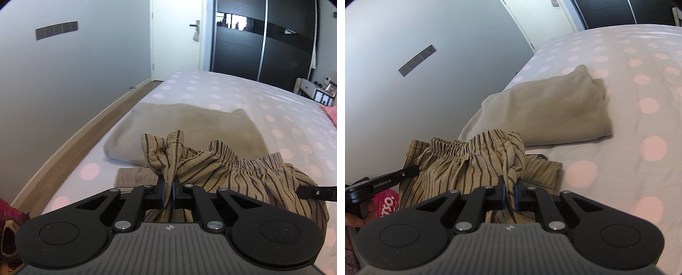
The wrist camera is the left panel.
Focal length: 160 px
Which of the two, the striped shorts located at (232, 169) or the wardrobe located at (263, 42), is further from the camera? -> wardrobe
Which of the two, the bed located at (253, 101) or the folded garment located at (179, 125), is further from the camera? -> bed
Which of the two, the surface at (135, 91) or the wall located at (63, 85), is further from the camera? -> surface at (135, 91)
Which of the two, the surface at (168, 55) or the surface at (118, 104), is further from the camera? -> surface at (168, 55)
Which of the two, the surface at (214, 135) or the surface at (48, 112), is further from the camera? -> surface at (48, 112)
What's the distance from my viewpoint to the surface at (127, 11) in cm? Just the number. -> 129.6
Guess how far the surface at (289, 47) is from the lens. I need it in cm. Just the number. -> 146.9
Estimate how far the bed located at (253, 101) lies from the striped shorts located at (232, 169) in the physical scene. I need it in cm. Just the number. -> 90.3
